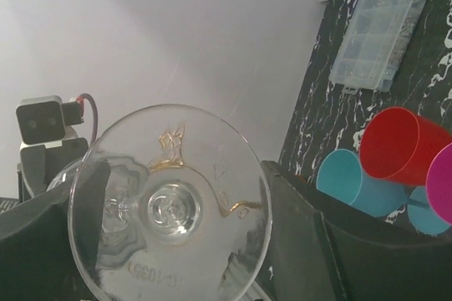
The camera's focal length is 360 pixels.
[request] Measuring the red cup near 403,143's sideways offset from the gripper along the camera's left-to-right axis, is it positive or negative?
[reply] positive
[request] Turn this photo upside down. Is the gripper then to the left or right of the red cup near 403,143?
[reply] right
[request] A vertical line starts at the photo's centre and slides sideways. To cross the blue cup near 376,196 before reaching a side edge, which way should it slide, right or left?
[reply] right
